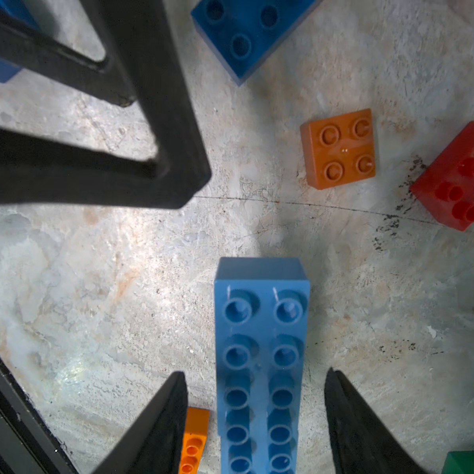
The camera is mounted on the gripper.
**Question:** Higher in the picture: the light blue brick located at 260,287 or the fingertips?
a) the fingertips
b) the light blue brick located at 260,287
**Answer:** b)

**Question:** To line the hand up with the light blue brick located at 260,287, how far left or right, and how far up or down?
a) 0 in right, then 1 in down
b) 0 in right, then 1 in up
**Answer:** b)

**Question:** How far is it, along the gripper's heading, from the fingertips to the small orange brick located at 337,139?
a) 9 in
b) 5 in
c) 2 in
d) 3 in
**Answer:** d)

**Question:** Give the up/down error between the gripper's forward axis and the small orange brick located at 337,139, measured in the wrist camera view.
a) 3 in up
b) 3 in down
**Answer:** a)

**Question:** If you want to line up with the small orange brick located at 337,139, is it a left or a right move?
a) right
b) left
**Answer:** a)

